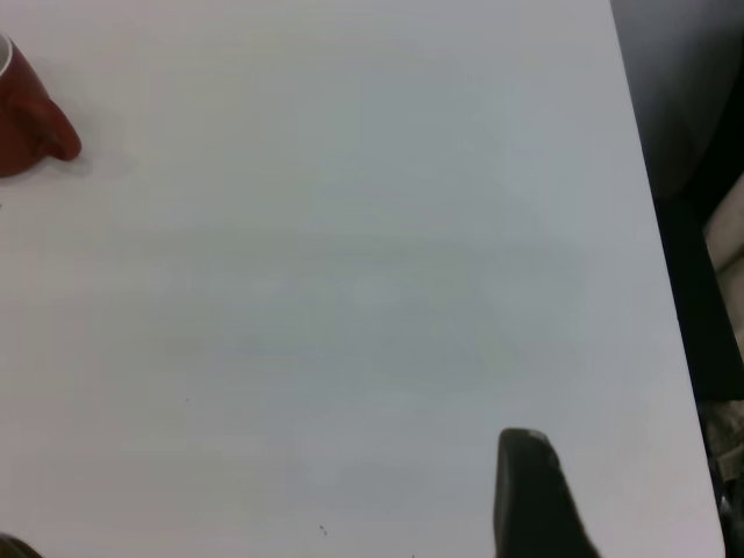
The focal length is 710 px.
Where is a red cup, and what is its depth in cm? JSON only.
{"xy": [35, 128], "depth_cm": 53.4}
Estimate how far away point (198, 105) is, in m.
0.611
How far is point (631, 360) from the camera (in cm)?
51.0
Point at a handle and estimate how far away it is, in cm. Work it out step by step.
Location: (61, 142)
Edges: (26, 96), (73, 158)
Size in pixels = sqrt((73 - 26)**2 + (158 - 96)**2) = 78 px
Physical size ~ 6.2 cm
Distance from the camera = focal length * physical size / size in pixels = 710 * 6.2 / 78 = 56.4 cm
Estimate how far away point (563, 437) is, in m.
0.481
